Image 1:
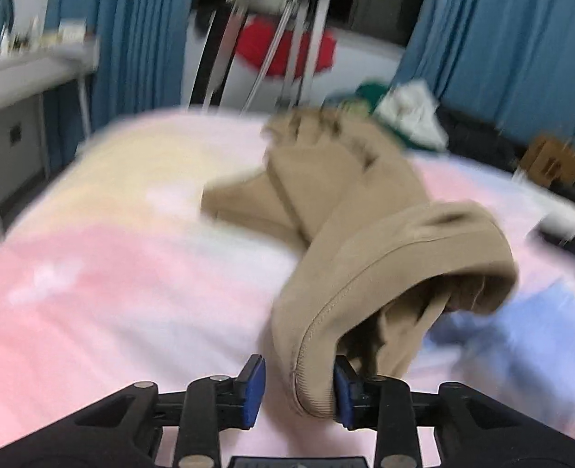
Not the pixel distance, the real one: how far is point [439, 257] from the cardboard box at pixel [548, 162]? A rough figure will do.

roughly 1917 mm

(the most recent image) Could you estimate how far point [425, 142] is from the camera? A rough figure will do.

About 1184 mm.

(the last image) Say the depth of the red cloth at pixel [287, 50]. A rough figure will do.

Roughly 1186 mm.

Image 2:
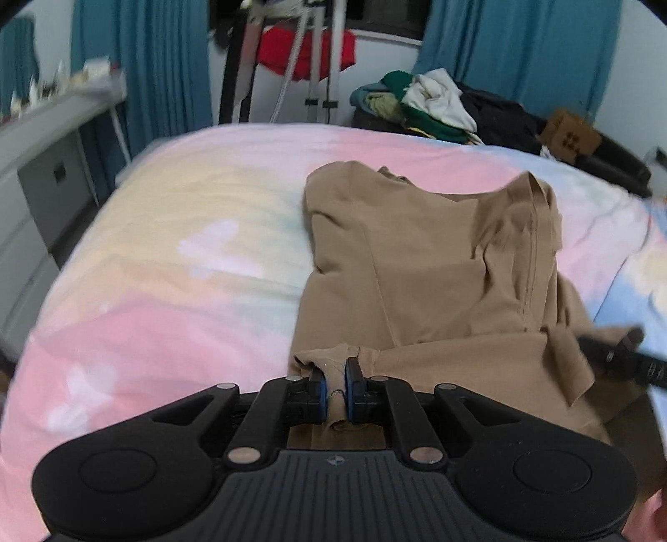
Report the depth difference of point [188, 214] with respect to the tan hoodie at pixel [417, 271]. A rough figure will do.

Close to 65 mm.

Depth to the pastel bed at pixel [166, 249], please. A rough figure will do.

I'd estimate 243 mm.

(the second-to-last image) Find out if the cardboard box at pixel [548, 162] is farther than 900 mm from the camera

yes

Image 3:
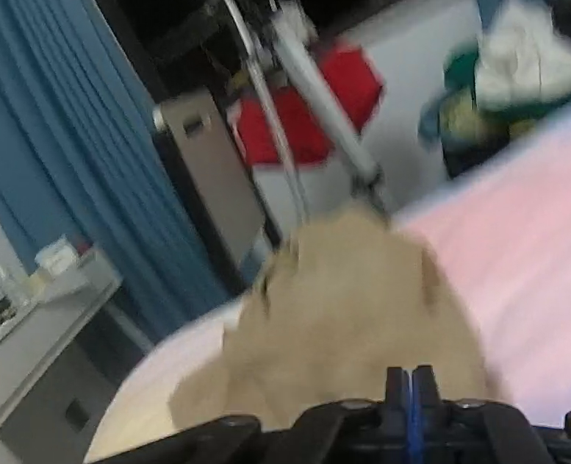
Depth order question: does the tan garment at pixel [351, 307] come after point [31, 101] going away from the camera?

no

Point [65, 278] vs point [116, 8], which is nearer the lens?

Closer: point [65, 278]

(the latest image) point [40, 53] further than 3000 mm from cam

no

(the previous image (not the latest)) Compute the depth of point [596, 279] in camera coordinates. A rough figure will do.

It's roughly 304 mm from the lens.

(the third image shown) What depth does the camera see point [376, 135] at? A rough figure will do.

It's 1718 mm away.

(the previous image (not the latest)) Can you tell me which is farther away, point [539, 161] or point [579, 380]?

I think point [539, 161].

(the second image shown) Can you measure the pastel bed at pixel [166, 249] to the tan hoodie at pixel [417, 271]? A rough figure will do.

Approximately 209 mm.

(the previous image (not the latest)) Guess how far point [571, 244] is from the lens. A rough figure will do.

Close to 349 mm.

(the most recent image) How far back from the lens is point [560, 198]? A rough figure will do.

Looks like 423 mm.

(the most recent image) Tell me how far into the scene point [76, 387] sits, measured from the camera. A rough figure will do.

Approximately 1947 mm.

